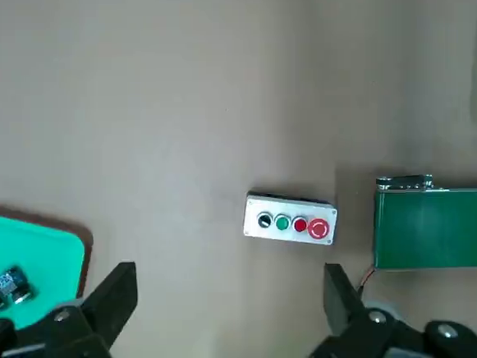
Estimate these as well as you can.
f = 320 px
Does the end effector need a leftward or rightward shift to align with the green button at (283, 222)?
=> right
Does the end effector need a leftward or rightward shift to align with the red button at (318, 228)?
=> right
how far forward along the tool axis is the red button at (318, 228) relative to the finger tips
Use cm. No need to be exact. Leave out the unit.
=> 41
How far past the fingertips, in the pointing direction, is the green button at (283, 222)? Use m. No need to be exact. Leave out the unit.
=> 0.42
